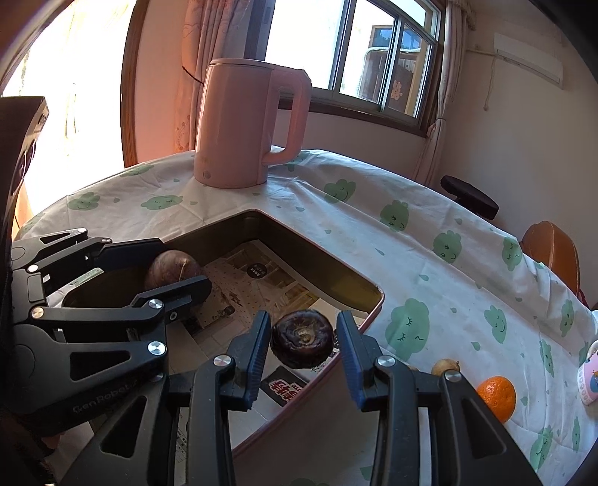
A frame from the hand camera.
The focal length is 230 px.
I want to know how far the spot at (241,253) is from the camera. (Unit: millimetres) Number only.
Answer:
224
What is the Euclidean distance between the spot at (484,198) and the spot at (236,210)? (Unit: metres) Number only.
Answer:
2.057
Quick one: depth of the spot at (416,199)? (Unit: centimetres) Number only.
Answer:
31.1
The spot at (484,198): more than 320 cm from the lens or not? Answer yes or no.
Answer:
no
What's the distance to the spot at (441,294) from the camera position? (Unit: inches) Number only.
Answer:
8.8
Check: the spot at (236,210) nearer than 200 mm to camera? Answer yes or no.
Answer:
no
